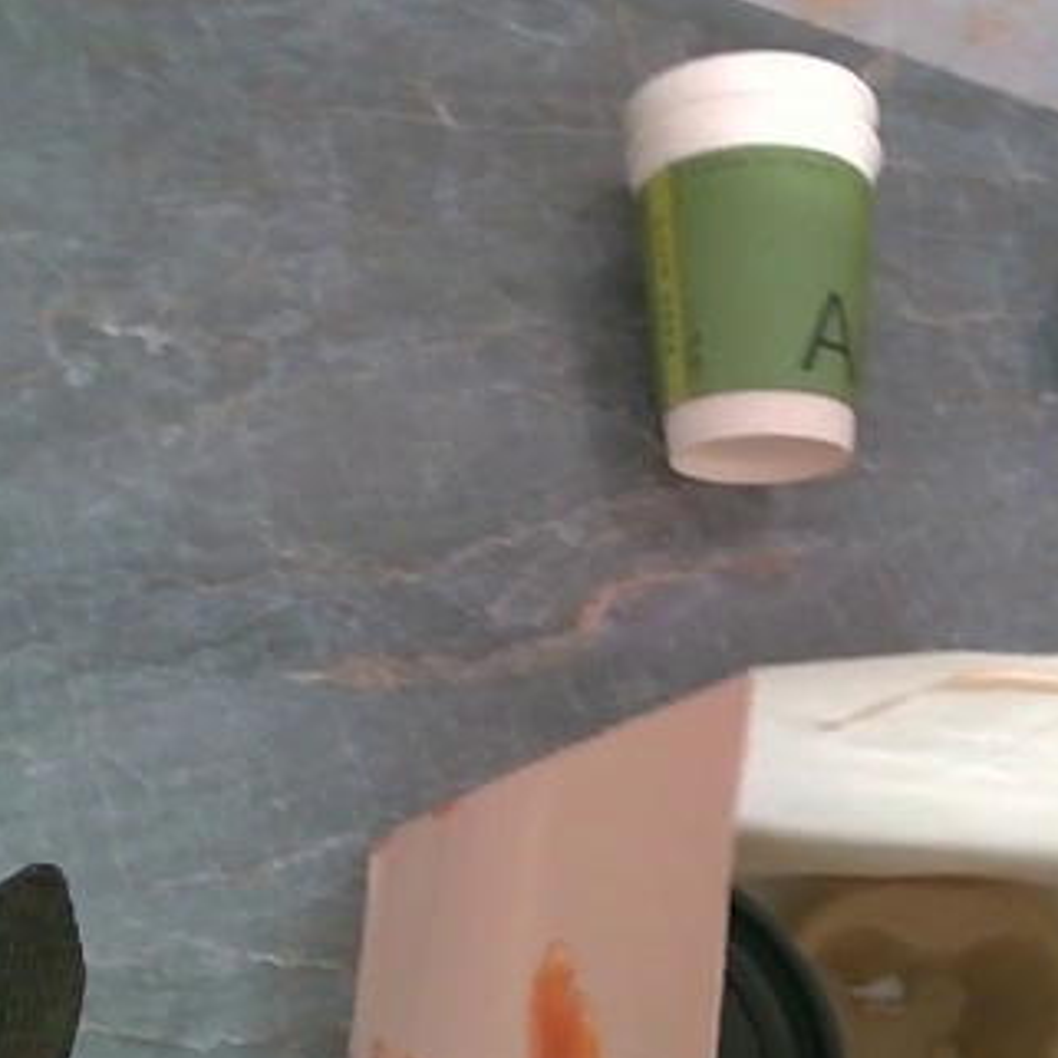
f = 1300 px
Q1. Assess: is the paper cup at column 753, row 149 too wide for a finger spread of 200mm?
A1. No.

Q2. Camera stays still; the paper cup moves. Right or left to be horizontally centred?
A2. Left.

